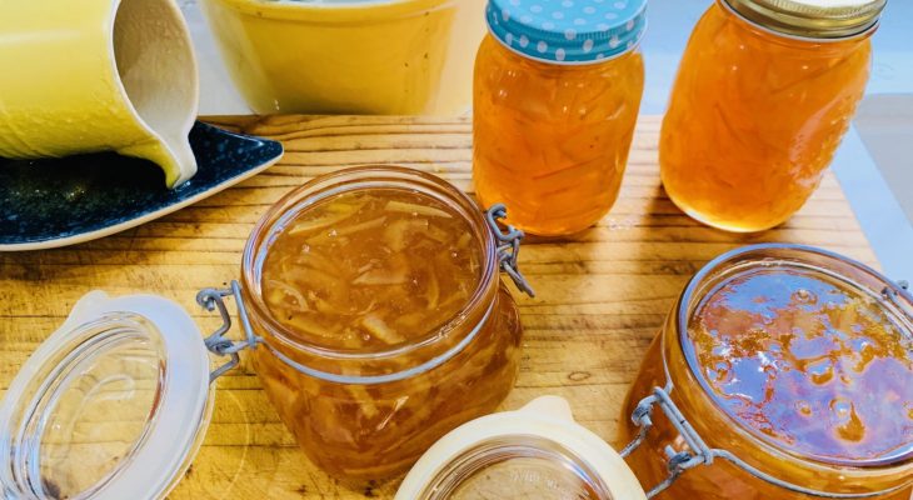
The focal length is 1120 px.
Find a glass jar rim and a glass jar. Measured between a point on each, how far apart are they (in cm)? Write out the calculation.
Glass jar rim: at (352, 185), depth ~ 45.4 cm
Glass jar: at (397, 374), depth ~ 39.1 cm
Offset across the image ~ 7.3 cm
Depth offset = 45.4 - 39.1 = 6.3 cm
Distance = sqrt(offset across the image**2 + depth offset**2) = sqrt(7.3**2 + 6.3**2) = 9.6 cm
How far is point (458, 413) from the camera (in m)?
0.42
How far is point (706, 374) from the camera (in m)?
0.39
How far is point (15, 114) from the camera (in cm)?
48.7
